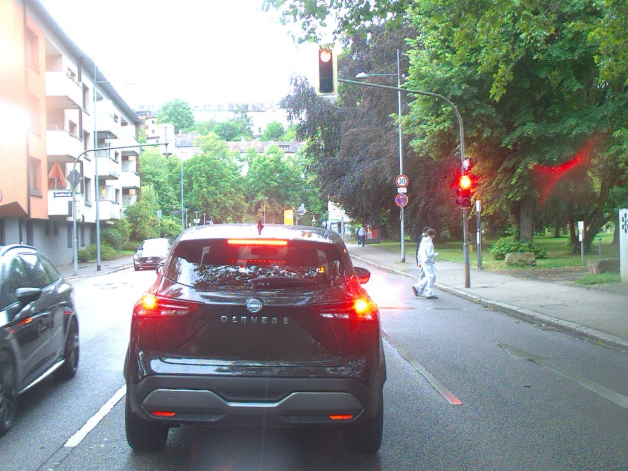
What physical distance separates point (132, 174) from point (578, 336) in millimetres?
55725

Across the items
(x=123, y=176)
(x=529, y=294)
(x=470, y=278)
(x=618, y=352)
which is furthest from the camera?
(x=123, y=176)

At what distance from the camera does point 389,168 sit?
44191 mm

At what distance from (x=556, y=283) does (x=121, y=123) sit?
48.7 metres

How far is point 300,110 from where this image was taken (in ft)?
208

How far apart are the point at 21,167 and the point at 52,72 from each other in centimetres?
1085

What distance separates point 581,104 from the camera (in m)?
38.4

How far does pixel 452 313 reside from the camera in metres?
16.5

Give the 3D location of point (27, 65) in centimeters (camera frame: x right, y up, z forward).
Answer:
(-1258, 712, 3477)

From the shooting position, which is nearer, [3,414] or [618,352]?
[3,414]

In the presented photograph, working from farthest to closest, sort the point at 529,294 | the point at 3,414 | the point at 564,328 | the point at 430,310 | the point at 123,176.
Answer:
the point at 123,176
the point at 529,294
the point at 430,310
the point at 564,328
the point at 3,414

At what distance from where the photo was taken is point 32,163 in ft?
123

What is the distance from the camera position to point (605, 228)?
3681 cm

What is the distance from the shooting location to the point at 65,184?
39.1 m

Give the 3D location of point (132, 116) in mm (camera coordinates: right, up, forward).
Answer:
(-16180, 10088, 70724)

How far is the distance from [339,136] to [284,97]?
6.43 metres

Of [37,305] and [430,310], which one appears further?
[430,310]

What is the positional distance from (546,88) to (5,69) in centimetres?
2235

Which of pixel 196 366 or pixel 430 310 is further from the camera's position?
pixel 430 310

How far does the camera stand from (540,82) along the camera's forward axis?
32840 millimetres

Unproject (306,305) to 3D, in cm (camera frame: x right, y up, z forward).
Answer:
(-5, -43, 517)

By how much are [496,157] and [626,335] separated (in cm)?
2308

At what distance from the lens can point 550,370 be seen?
9.40 m
